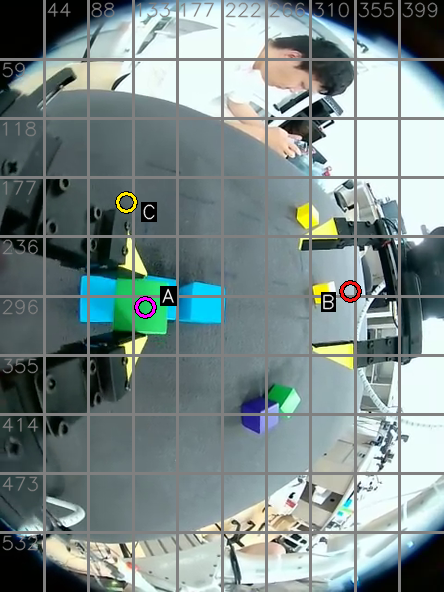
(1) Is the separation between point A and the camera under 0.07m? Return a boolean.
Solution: false
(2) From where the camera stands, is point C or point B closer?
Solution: point C
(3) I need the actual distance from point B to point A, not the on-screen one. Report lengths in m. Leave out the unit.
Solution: 0.48
